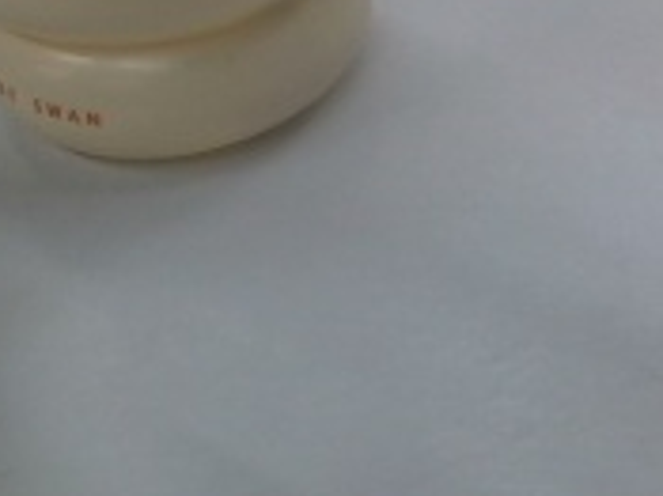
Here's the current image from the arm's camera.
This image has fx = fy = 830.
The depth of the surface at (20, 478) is 5.5 in.
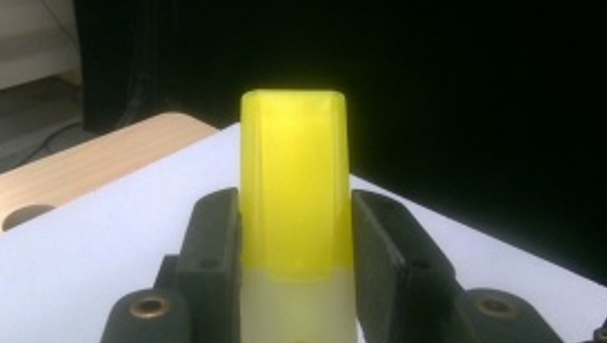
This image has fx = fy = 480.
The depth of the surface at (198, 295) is 2.7 in.
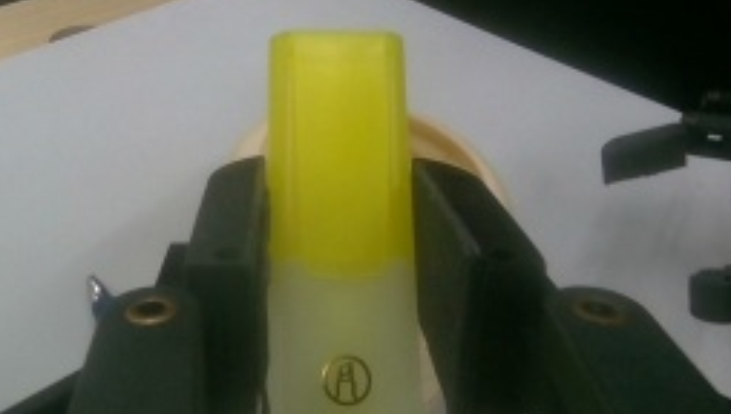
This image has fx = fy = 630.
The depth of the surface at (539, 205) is 15.0 in.
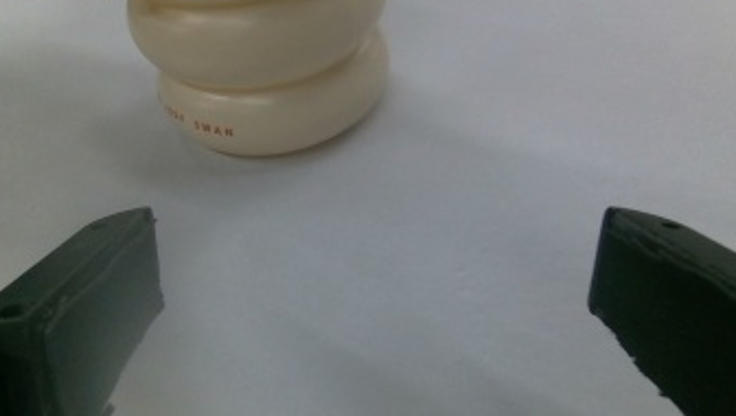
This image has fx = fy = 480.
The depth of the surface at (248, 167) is 7.5 in.
